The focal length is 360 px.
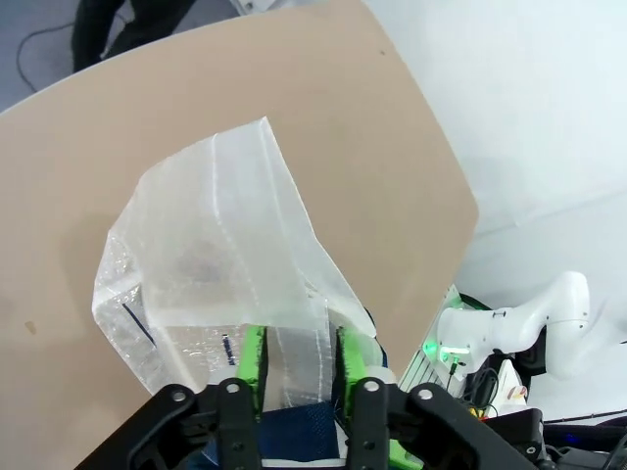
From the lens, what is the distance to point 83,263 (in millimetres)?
283

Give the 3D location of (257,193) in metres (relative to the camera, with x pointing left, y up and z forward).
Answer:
(0.019, 0.019, 0.135)

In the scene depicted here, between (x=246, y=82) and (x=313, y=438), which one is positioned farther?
(x=246, y=82)

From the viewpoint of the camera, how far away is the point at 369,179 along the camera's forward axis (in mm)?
562

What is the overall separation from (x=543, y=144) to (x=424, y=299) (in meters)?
0.829

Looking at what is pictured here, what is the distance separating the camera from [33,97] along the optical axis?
0.866 ft

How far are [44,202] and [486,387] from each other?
108.8 centimetres

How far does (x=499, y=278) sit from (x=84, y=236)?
1.490m

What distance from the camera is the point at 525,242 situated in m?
1.199

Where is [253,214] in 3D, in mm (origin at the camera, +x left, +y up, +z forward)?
(20, 11, 136)

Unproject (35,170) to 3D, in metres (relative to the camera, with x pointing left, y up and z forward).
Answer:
(0.255, 0.068, 0.263)

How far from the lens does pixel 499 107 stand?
102.6 cm

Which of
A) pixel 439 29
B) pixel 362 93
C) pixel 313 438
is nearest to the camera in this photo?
pixel 313 438

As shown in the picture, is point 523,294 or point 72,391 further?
point 523,294

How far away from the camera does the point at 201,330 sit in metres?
0.158

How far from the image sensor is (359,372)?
0.108 metres

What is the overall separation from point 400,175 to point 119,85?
47.7 cm

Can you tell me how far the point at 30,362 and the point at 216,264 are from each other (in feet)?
0.782

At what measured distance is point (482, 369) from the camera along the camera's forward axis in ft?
2.948

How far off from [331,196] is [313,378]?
38.3 centimetres

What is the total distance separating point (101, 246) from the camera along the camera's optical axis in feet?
0.974

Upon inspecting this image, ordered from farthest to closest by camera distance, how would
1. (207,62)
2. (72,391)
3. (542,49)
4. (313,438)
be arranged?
1. (542,49)
2. (207,62)
3. (72,391)
4. (313,438)

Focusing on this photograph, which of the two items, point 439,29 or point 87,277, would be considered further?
point 439,29
